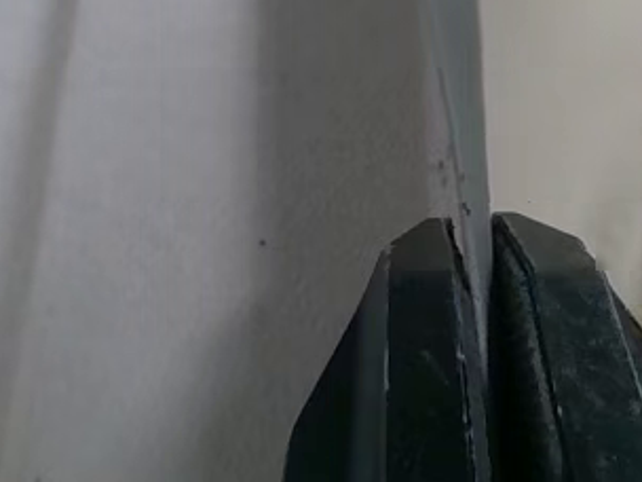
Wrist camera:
From the camera's viewpoint, the closer of pixel [191, 335] and pixel [427, 373] is pixel [427, 373].
The distance from the camera to pixel [17, 58] exceeds that to pixel [36, 449] by three centimetres.
The scene depth at pixel [309, 425] is seven centimetres.
Checking pixel [153, 341] against pixel [562, 457], the farther from the camera turns out to be pixel [153, 341].
As the crow flies, pixel [191, 335] to pixel [17, 58] is six centimetres.
Measured point to point, pixel [427, 373] and pixel [153, 341] are six centimetres apart.
